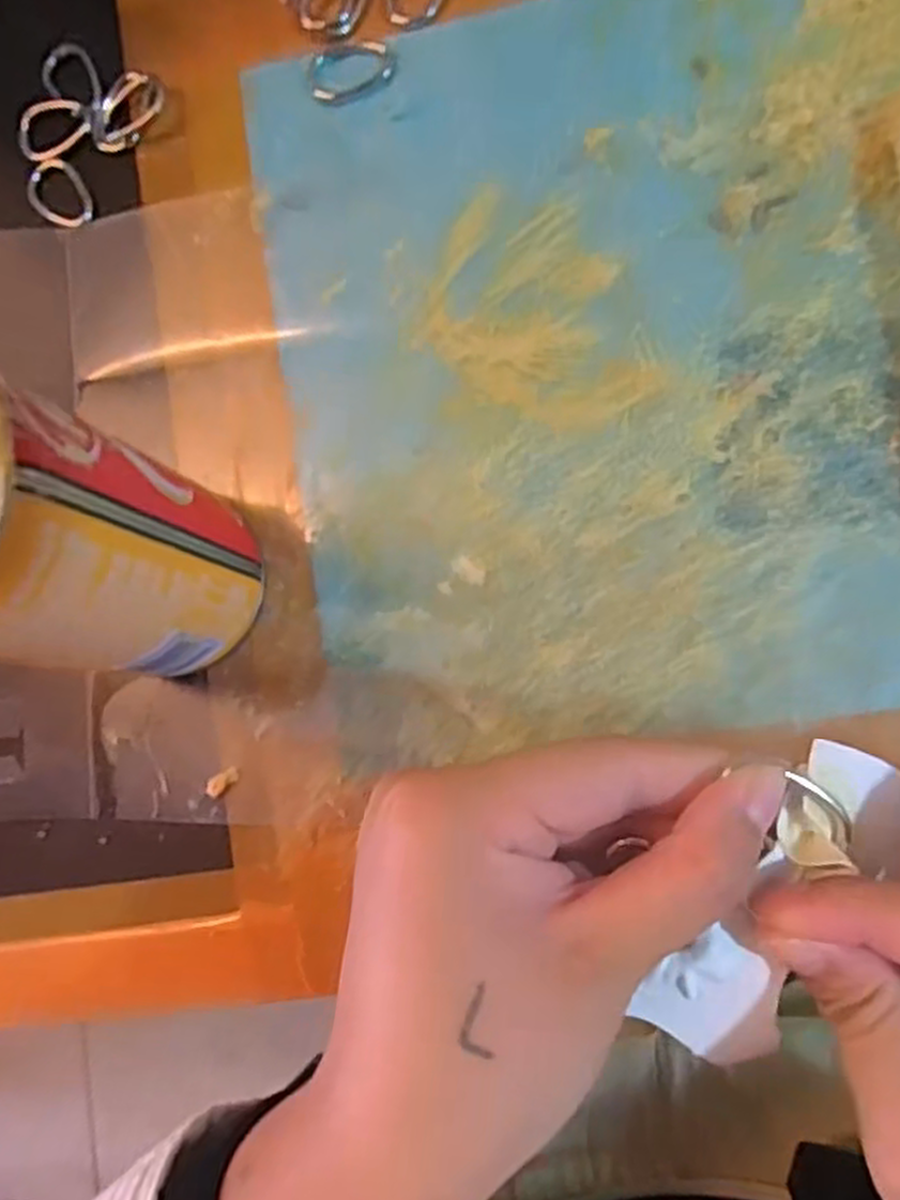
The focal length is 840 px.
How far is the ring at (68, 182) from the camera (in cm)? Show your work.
Endpoints: (59, 158), (59, 229)
Actual size ≈ 2.4 cm
Size in pixels = 229 − 158 = 71 px
Depth = focal length × actual size / size in pixels = 840 × 2.4 / 71 = 28.4 cm
